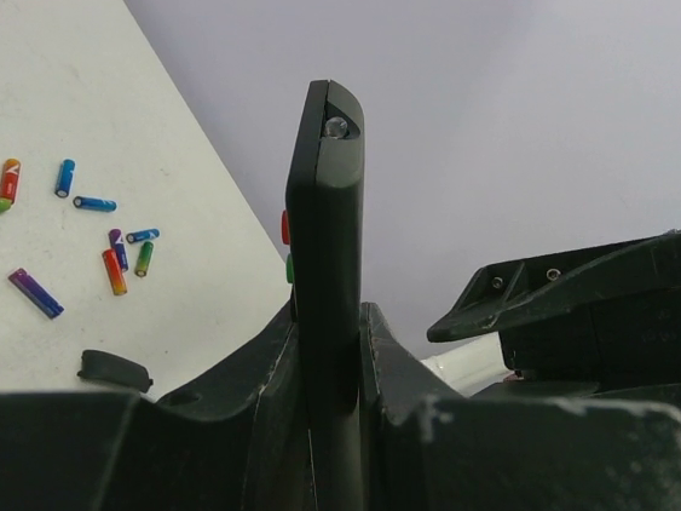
Q1. Could you figure out which of the surface at [535, 183] and the surface at [676, 455] is farther away? Return JSON.
A1. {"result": "surface at [535, 183]"}

Q2. Distance of the surface at [324, 7] from camera < 90 centimeters? Return JSON.
A2. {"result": true}

Q3. Out of the surface at [396, 394] and the surface at [169, 445], which is closer in? Return JSON.
A3. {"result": "surface at [169, 445]"}

Q4. Which would the camera see as farther away: the surface at [156, 357] or the surface at [503, 45]? Return JSON.
A4. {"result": "surface at [503, 45]"}

